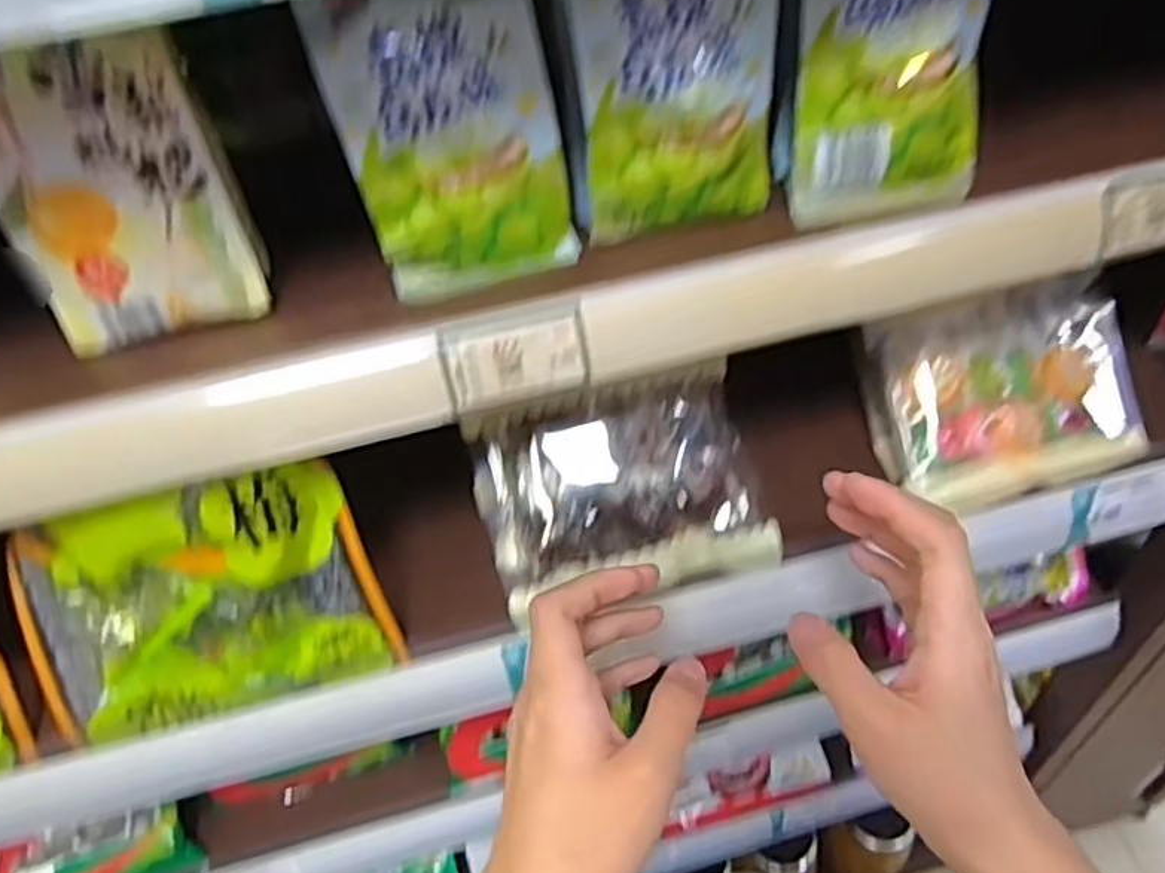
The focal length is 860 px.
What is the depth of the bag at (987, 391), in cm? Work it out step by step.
Endpoints: (868, 427), (1129, 365)
Actual span ≈ 16.3 cm
Apparent span = √((1129 − 868)² + (427 − 365)²) = 268 px
Depth = focal length × actual span / apparent span = 860 × 16.3 / 268 = 52.3 cm
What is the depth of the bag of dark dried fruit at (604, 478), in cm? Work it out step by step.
Endpoints: (480, 520), (747, 455)
Actual span ≈ 15.1 cm
Apparent span = √((747 − 480)² + (520 − 455)²) = 275 px
Depth = focal length × actual span / apparent span = 860 × 15.1 / 275 = 47.2 cm
